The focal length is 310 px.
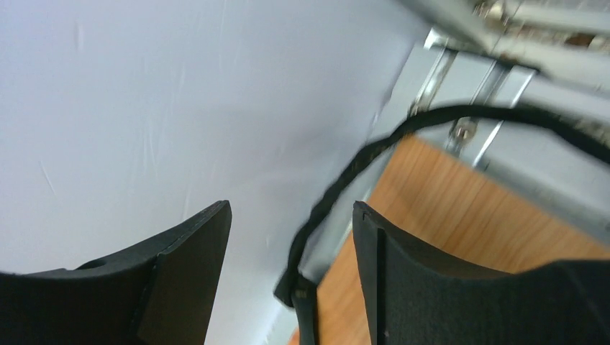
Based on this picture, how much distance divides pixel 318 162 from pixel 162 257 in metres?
0.12

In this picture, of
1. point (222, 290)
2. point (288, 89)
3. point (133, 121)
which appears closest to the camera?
point (133, 121)

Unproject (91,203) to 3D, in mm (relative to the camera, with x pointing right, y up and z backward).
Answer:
(-97, -15, -142)

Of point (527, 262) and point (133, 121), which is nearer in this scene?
point (527, 262)

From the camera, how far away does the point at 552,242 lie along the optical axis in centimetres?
10.7

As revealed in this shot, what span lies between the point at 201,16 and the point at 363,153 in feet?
0.35

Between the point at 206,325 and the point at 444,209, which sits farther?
the point at 444,209

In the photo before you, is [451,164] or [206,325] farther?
[451,164]

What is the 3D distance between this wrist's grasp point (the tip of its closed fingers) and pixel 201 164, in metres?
0.05

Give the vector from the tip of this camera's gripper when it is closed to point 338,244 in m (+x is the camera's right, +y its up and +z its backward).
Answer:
(0.029, -0.028, -0.048)

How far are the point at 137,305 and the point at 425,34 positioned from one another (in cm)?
18.9

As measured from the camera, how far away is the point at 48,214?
0.14 m

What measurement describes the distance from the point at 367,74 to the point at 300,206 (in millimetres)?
92

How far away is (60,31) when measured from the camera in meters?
0.11

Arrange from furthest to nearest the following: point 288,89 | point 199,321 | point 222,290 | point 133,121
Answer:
point 222,290 → point 288,89 → point 133,121 → point 199,321

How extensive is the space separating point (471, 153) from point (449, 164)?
1.8 centimetres

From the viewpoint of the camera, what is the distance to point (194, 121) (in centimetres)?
14.6

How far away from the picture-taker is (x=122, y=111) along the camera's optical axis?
0.13m

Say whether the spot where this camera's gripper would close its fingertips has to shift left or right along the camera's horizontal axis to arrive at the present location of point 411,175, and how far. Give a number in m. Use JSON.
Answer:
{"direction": "right", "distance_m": 0.060}

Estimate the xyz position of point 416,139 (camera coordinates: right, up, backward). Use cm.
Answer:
(5.7, 1.6, -15.5)

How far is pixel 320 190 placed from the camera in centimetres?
20.5

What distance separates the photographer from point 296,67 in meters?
0.16

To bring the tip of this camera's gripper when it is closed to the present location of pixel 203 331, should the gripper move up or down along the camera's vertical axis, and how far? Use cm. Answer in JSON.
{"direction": "down", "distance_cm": 3.9}

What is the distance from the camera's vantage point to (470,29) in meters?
0.16

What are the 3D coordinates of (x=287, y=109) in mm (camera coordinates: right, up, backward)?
(-8, 33, -165)

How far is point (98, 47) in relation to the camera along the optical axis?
115mm

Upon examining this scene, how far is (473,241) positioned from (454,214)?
13mm
